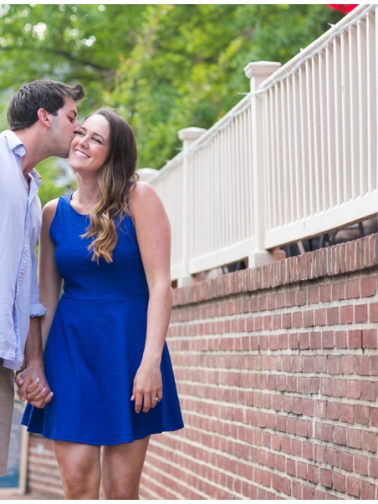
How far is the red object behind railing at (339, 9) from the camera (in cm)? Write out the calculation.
Opposite edges: (324, 5), (358, 4)
Actual span ≈ 24.4 cm
Span in the image = √((358 - 324)² + (5 - 4)²) = 34 px
Focal length ≈ 830 px
Depth = focal length × actual span / span in the image = 830 × 24.4 / 34 = 595.6 cm
